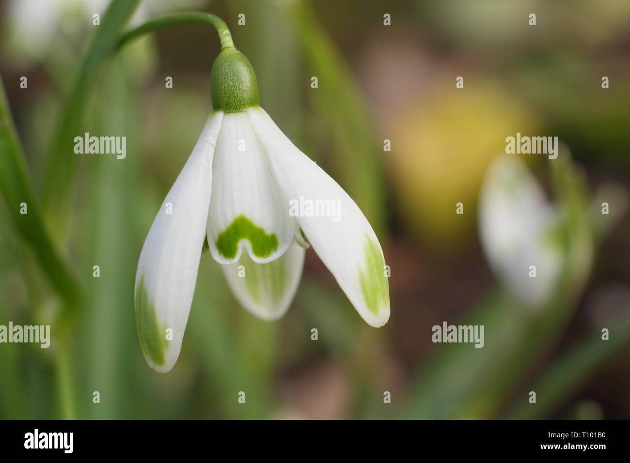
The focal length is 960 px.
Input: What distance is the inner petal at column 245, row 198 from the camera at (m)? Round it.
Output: 0.09m
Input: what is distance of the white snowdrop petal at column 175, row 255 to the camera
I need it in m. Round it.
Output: 0.08m
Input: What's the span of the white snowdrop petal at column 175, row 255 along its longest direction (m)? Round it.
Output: 0.02m
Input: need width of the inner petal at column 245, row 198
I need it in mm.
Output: 7mm
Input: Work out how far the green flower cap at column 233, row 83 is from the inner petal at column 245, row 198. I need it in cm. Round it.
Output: 1cm
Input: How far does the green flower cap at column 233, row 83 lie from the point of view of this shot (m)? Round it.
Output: 0.09m
